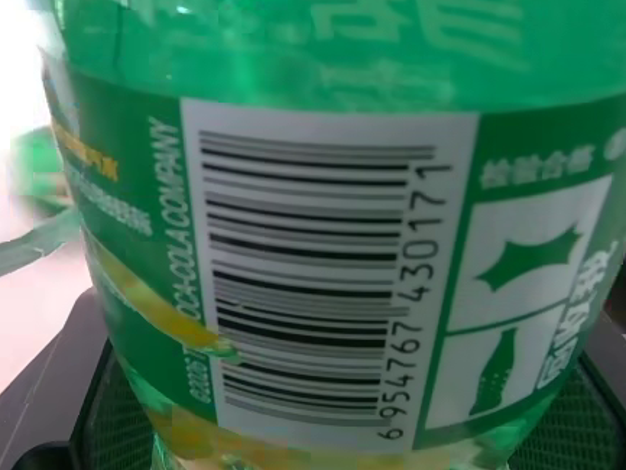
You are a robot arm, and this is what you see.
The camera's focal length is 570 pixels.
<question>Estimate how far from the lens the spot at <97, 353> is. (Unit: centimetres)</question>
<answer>The camera is 6.7 centimetres from the spot at <97, 353>.</answer>
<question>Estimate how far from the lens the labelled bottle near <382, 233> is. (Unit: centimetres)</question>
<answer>The camera is 4.9 centimetres from the labelled bottle near <382, 233>.</answer>
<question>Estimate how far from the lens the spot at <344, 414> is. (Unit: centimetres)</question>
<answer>The camera is 5.8 centimetres from the spot at <344, 414>.</answer>
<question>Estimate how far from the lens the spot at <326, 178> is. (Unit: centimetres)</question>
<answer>The camera is 4.6 centimetres from the spot at <326, 178>.</answer>
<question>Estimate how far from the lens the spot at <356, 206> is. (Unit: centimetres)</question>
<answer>The camera is 4.7 centimetres from the spot at <356, 206>.</answer>
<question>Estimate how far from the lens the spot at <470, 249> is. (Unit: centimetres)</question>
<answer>The camera is 5.1 centimetres from the spot at <470, 249>.</answer>
